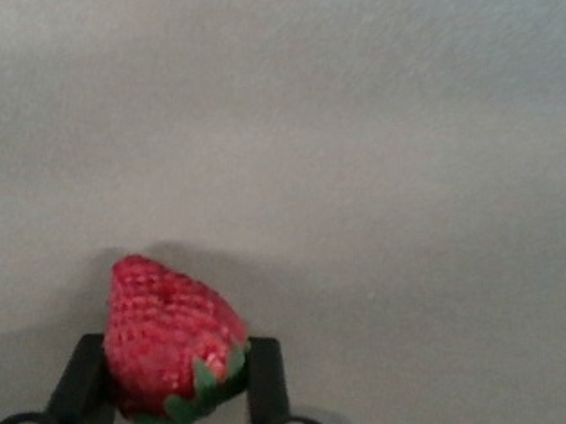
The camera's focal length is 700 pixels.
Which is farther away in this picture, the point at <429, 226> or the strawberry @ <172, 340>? point at <429, 226>
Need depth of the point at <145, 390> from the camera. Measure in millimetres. 143
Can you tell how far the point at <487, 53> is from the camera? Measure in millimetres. 162
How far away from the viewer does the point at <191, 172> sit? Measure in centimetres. 16
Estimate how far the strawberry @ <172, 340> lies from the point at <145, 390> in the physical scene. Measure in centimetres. 1
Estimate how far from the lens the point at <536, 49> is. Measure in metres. 0.16
